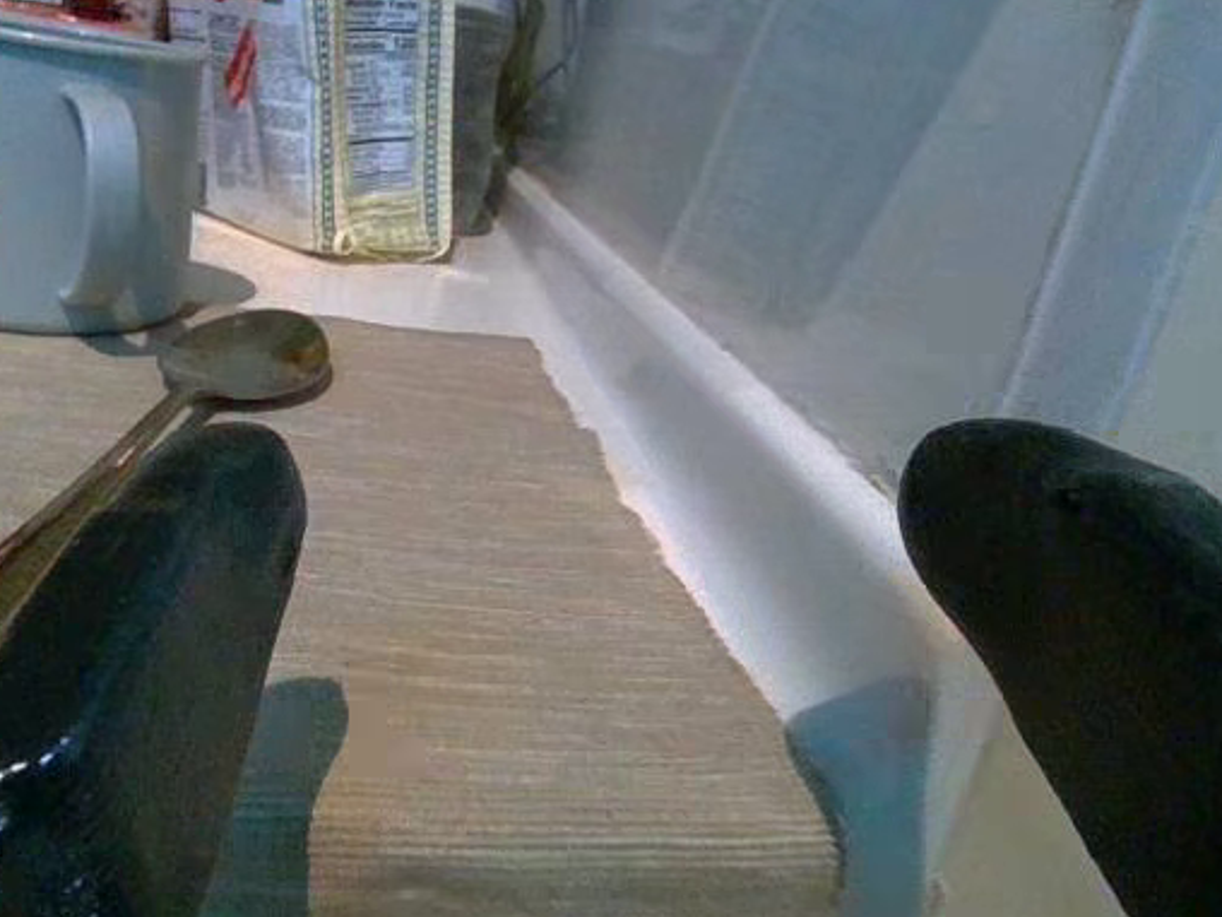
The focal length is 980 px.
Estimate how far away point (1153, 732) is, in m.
0.07
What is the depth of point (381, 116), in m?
0.42
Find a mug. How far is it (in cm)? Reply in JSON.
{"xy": [46, 133], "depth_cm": 24.6}
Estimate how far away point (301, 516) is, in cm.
10.2
